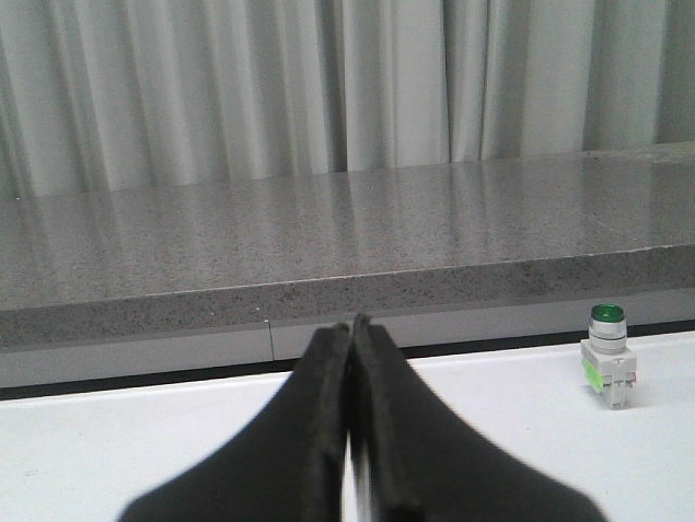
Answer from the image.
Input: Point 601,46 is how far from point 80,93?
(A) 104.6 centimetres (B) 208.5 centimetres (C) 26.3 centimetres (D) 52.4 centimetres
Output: (A) 104.6 centimetres
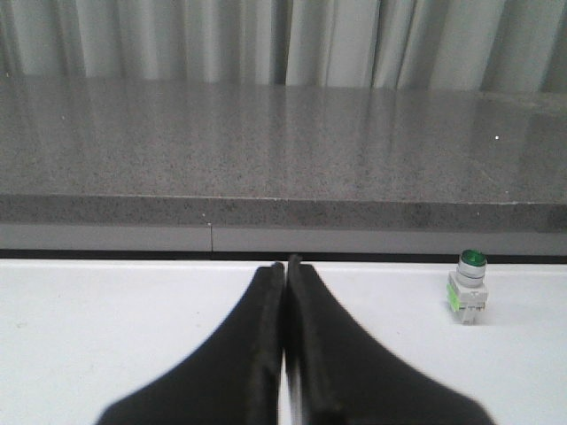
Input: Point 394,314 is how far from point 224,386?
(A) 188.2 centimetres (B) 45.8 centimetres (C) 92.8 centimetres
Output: (B) 45.8 centimetres
